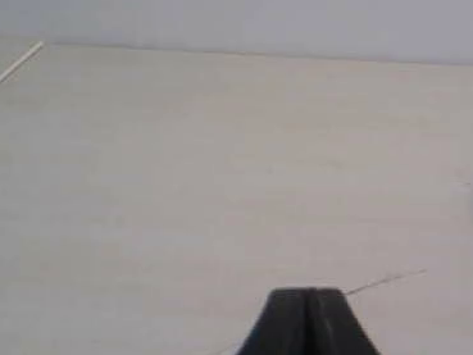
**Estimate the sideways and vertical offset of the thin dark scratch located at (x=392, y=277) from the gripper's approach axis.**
right by 2 in; down by 5 in

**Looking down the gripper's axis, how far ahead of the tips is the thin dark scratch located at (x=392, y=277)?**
10 in

